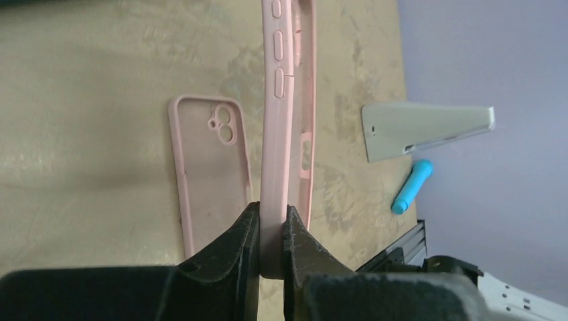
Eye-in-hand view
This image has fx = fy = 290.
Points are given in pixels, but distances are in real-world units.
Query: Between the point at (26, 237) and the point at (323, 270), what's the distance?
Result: approximately 18.7 centimetres
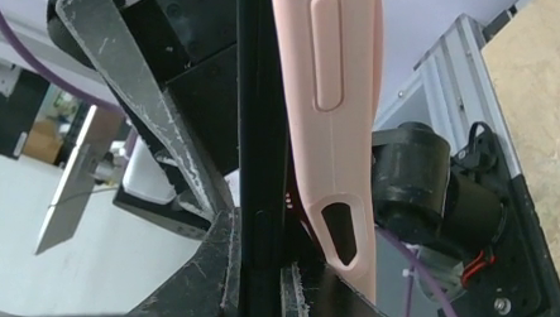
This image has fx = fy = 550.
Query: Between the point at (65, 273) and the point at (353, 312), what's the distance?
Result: approximately 282.5 centimetres
